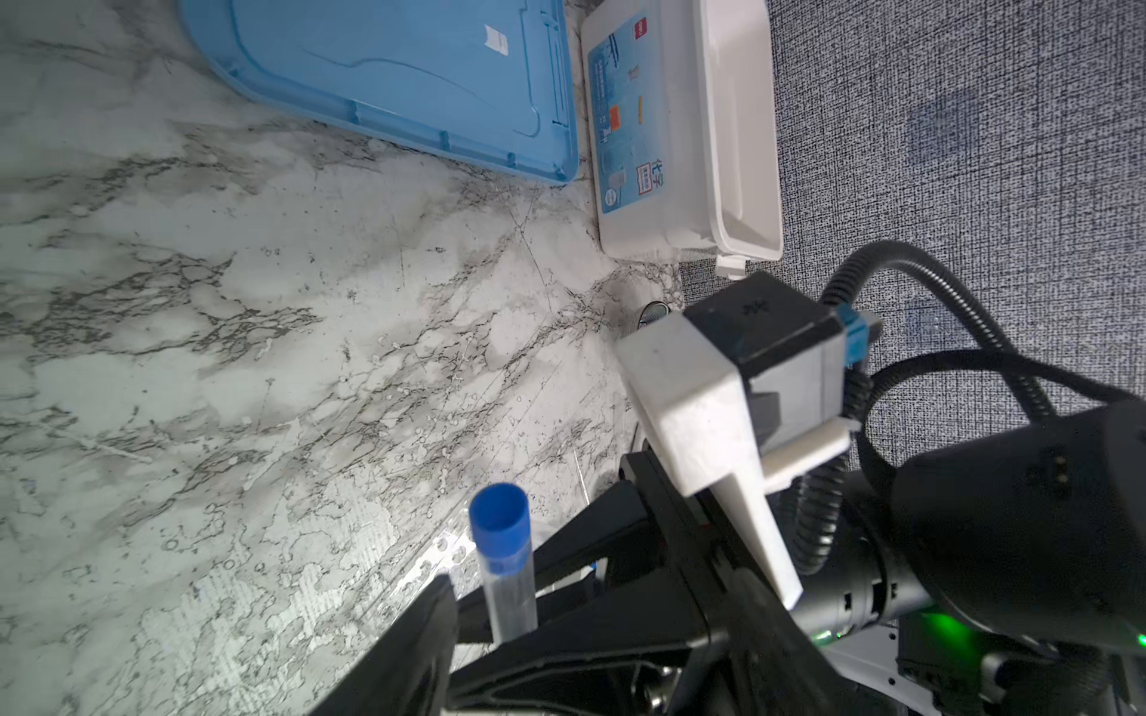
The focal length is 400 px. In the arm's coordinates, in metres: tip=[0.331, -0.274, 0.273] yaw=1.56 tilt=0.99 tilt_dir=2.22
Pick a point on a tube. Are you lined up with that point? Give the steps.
Tube: at (509, 582)
Going straight down, the gripper lands at: (520, 571)
Offset right in the image ≈ -0.001 m
Offset up in the image ≈ -0.003 m
Image right, in the arm's axes = (cos(yaw), sin(yaw)) = (cos(1.56), sin(1.56)) = (0.011, 1.000)
Image up, in the arm's axes = (-sin(yaw), cos(yaw)) = (-1.000, 0.011)
Move = offset right × image right + offset up × image up = -0.001 × (0.011, 1.000) + (-0.003) × (-1.000, 0.011) = (0.003, -0.001) m
Target = tip + move = (0.331, -0.274) + (0.003, -0.001) = (0.334, -0.275) m
Length of the move = √(0.003² + (-0.001)²) = 0.003 m
Lined up (within 0.02 m)? 0.003 < 0.02, so yes
